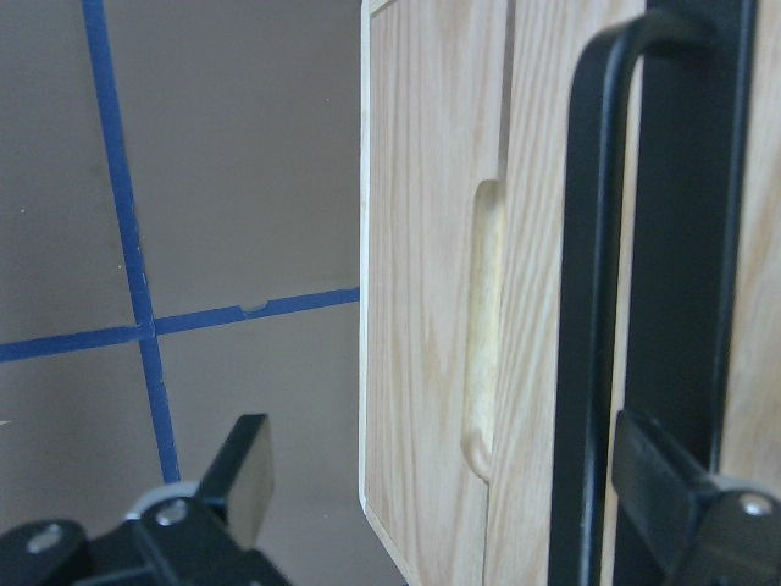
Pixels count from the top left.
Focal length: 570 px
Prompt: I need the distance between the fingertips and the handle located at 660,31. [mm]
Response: Approximately 112 millimetres.

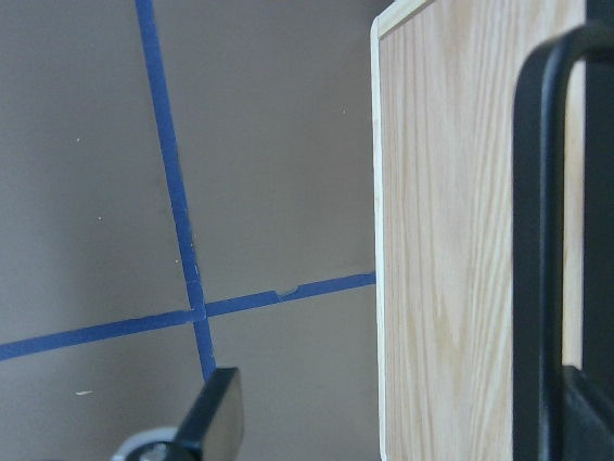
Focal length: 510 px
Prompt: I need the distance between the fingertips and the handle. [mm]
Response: Approximately 96 millimetres.

